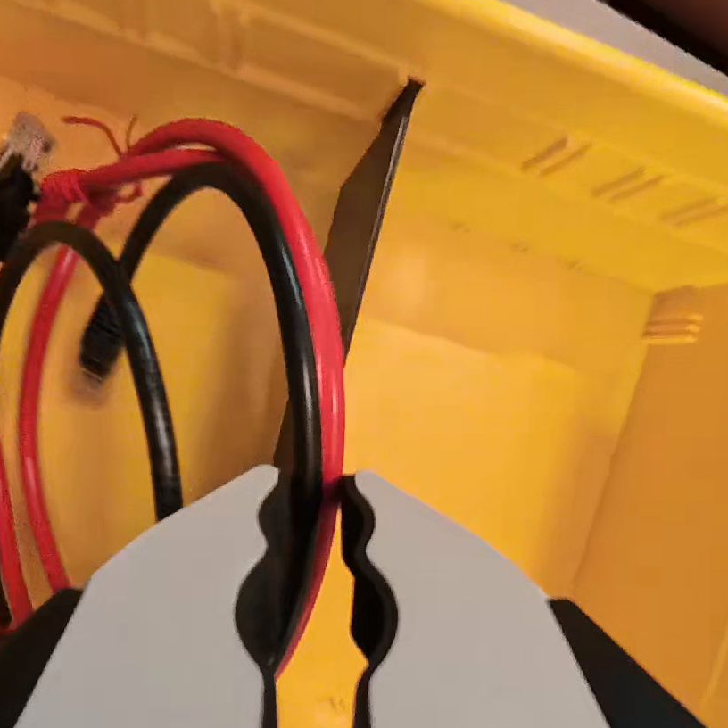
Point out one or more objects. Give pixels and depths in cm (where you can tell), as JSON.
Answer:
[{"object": "black cord", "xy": [153, 384]}, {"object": "black divider", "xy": [367, 254], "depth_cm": 19.5}, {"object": "red cord", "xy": [29, 395]}]

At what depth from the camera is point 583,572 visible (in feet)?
0.935

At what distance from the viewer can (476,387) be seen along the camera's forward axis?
0.278 metres

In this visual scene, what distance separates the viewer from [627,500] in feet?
0.907

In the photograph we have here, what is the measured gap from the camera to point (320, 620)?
0.852 ft

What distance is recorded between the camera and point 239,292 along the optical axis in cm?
25.5
